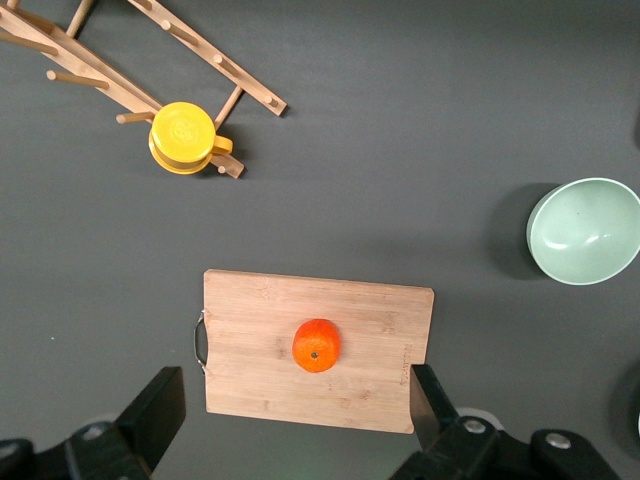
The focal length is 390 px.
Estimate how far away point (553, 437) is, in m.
0.099
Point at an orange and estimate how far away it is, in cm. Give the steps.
Pixel: (316, 340)
Endpoints: (316, 319), (316, 372)
Apparent span = 372 - 319 = 53 px
Actual span ~ 7.1 cm
Distance = focal length * actual span / apparent span = 390 * 7.1 / 53 = 52.2 cm
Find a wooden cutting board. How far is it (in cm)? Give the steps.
Pixel: (254, 310)
Endpoints: (208, 342), (424, 361)
Apparent span = sqrt((424 - 208)**2 + (361 - 342)**2) = 217 px
Actual span ~ 32.5 cm
Distance = focal length * actual span / apparent span = 390 * 32.5 / 217 = 58.4 cm
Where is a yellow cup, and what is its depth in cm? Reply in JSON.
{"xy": [183, 139], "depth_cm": 42.4}
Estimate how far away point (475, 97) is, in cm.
49.1
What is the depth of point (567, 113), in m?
0.488
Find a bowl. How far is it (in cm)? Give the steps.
Pixel: (583, 227)
Endpoints: (583, 179), (583, 284)
Apparent span = 284 - 179 = 105 px
Actual span ~ 13.3 cm
Distance = focal length * actual span / apparent span = 390 * 13.3 / 105 = 49.4 cm
